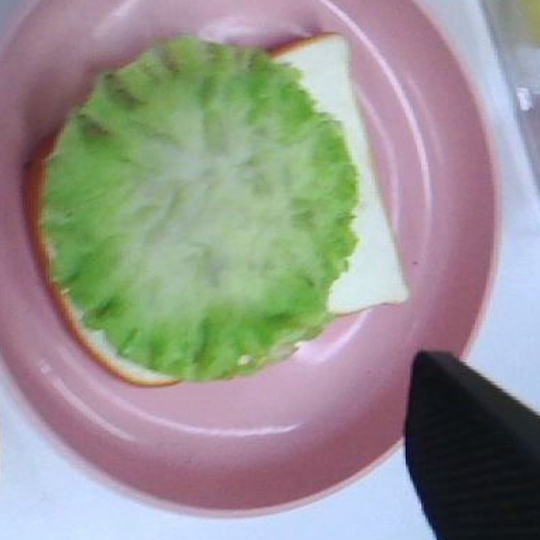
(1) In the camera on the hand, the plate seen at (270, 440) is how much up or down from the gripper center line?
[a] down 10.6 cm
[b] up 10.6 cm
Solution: [a]
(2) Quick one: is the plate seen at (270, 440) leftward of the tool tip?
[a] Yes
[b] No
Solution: [b]
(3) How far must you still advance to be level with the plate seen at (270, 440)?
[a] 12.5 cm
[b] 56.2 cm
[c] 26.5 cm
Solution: [a]
